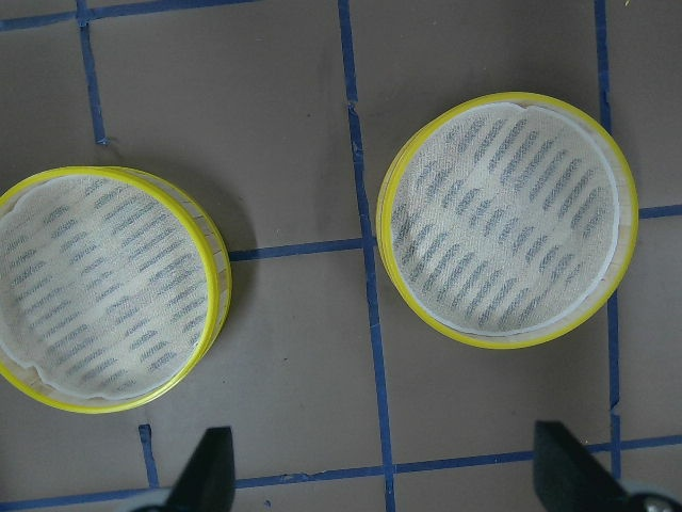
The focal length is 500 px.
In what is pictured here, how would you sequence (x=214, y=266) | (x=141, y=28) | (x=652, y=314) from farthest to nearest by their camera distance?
1. (x=652, y=314)
2. (x=141, y=28)
3. (x=214, y=266)

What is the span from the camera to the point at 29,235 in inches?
17.68

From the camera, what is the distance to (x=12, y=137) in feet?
1.545

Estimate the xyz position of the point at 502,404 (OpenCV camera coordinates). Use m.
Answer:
(0.163, 0.152, 0.507)

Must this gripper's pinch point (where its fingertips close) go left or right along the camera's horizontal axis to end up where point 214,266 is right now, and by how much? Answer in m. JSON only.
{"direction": "left", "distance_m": 0.123}

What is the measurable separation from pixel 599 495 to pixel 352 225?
386 mm

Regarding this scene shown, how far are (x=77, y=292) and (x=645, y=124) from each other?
56.0 cm

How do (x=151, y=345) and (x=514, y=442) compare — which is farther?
(x=514, y=442)

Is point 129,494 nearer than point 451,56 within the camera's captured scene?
No

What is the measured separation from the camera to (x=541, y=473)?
141 mm

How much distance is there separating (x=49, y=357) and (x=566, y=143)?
20.28 inches

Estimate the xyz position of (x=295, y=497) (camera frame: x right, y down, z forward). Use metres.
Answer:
(-0.050, 0.253, 0.518)

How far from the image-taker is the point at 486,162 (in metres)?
0.451

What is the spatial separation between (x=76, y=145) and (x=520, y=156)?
41.7 centimetres

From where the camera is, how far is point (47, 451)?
20.16 inches

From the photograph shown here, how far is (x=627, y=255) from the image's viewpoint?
1.424 ft

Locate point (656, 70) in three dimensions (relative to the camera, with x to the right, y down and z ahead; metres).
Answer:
(0.296, -0.174, 0.464)

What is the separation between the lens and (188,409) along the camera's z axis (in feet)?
1.659

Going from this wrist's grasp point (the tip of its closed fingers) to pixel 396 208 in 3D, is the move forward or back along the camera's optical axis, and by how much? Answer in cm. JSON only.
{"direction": "forward", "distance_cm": 29.2}

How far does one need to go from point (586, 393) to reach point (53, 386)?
51.8 centimetres

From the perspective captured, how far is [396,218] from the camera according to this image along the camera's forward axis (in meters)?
0.454

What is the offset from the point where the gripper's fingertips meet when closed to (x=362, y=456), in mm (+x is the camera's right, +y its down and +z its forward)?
(9, 149, 352)

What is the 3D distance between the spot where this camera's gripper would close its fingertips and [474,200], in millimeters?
334

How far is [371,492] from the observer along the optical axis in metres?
0.518

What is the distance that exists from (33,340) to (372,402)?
0.329m

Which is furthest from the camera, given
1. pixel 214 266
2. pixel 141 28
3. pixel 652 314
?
pixel 652 314
